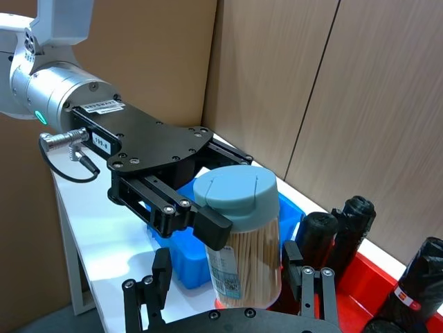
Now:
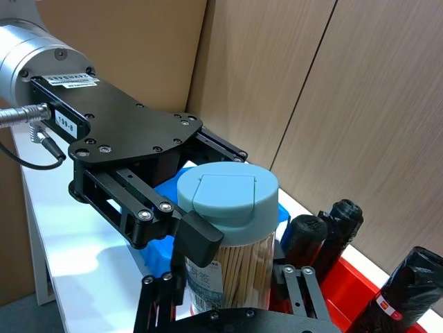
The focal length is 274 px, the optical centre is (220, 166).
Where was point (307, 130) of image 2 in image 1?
[319, 132]
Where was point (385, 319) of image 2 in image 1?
[404, 310]
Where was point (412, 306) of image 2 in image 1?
[430, 295]
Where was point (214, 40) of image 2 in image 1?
[224, 54]
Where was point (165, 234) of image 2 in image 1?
[186, 226]
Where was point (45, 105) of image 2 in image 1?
[84, 129]
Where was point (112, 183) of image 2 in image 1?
[142, 187]
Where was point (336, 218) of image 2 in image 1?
[348, 214]
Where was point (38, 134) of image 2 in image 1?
[76, 153]
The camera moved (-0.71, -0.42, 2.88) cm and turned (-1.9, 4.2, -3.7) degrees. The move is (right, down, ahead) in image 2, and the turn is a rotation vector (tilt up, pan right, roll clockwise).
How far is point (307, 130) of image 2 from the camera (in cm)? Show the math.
In image 1: (319, 132)
Lens distortion: small
With the camera's turn undone = (319, 132) rotated by (1.9, -4.2, 3.7) degrees = (299, 129)
Shift in x = 299 - 307 = -8 px, too small to triangulate
Estimated depth ≈ 59.2 cm
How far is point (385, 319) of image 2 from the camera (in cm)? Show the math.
In image 1: (404, 310)
Lens distortion: small
With the camera's turn undone = (404, 310) rotated by (1.9, -4.2, 3.7) degrees = (365, 303)
Shift in x = 365 - 385 = -20 px
Pixels from centre = 365 - 220 = 145 px
Depth = (focal length · move right - pixels from centre · move ahead) / shift = (274 · (-0.71) - 145 · 2.88) / (-20) = (-194.54 - 417.6) / (-20) = -612.14 / (-20) = 30.6 cm
